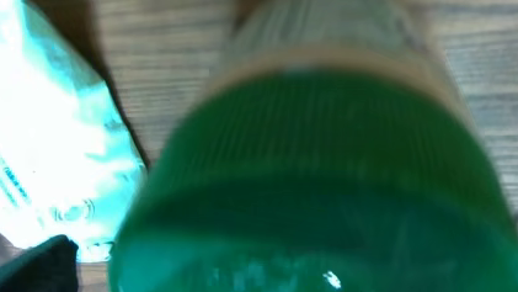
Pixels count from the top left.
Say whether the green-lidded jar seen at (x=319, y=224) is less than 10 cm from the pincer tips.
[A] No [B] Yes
B

